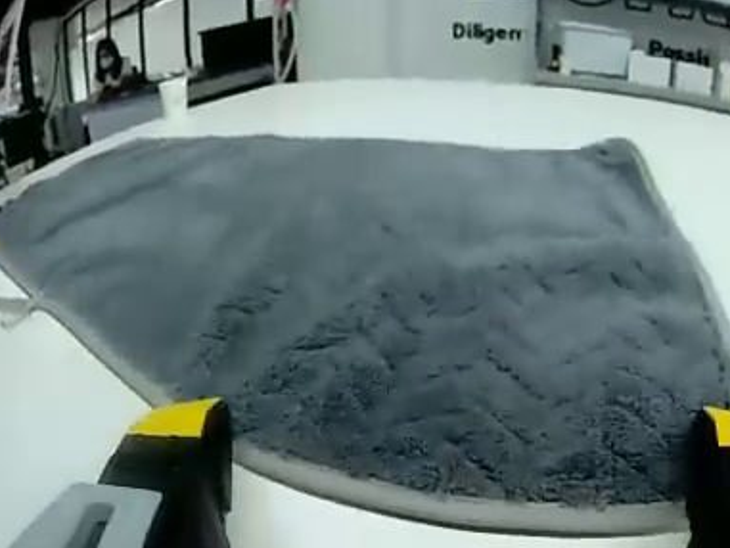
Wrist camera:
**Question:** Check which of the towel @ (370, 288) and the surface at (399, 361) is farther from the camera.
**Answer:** The towel @ (370, 288)

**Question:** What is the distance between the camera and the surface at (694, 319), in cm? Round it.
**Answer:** 13 cm

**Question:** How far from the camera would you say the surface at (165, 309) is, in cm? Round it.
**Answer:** 19 cm

